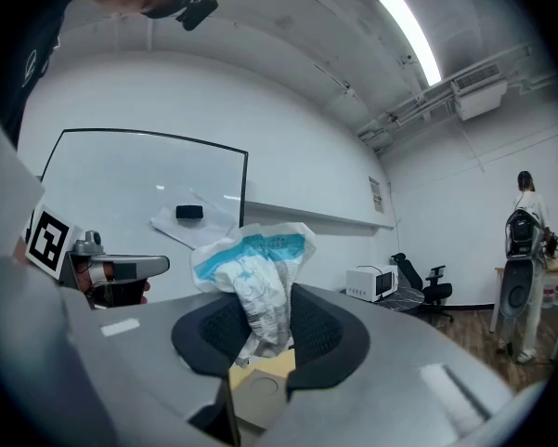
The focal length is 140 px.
Point (383, 209) vs point (227, 161): how much deeper into the scene is the first? No need to be exact. Answer: approximately 5 feet
Give the depth of point (237, 194) relative to the camera. No need to be exact. Answer: approximately 2 feet
Point (356, 157) nearer to the lens than point (330, 144)? Write 1 for yes and 0 for no. Answer: 0
